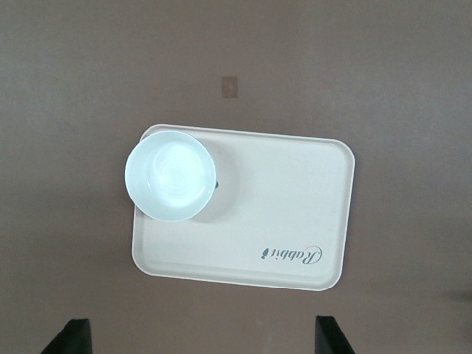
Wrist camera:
Counting only the direction the gripper points, the white bowl at <170, 166> is ahead of the jaw tips by 0.373 m.
Depth-wise, along the approach, the tray at <272, 226> lies in front of the fingers by 0.383 m.
To be in line with the white bowl at <170, 166>, the fingertips should slide 0.072 m left.
To reach the tray at <272, 226>, the hand has to go right.
